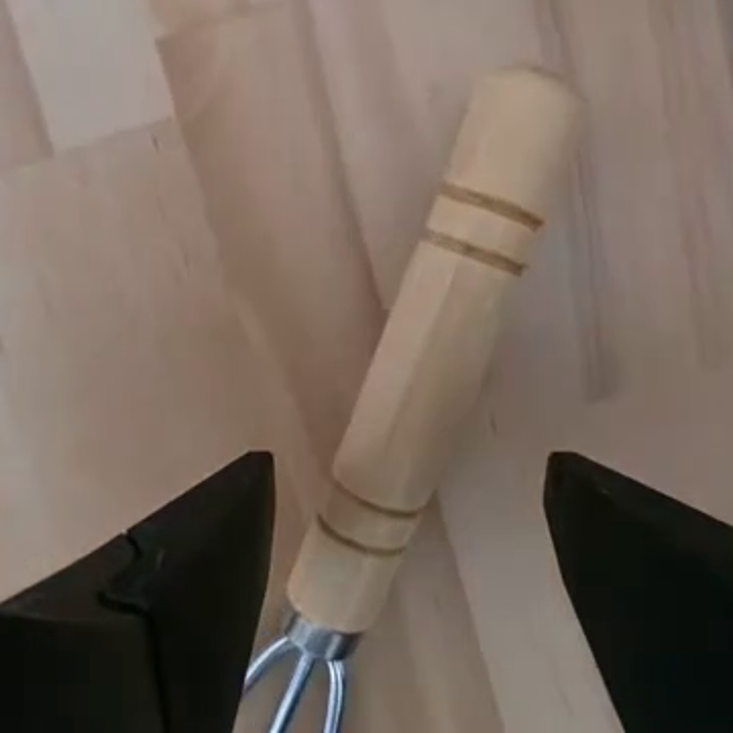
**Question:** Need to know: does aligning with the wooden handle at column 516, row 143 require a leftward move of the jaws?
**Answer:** No.

